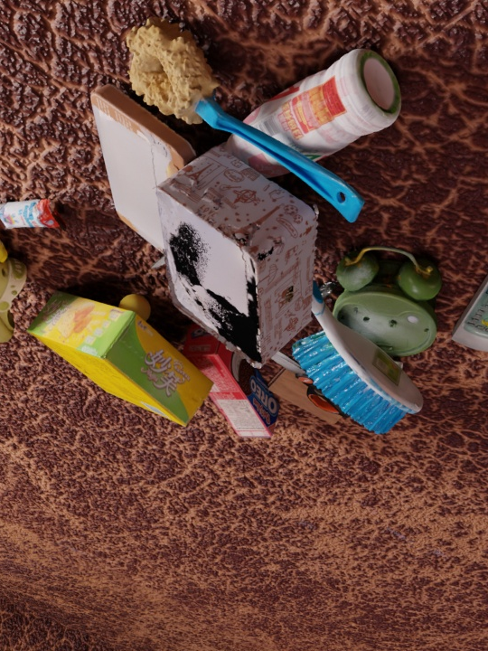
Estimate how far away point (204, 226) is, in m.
0.75
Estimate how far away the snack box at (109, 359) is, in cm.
105.5
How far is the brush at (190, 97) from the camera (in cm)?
70.5
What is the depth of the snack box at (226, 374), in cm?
113.4
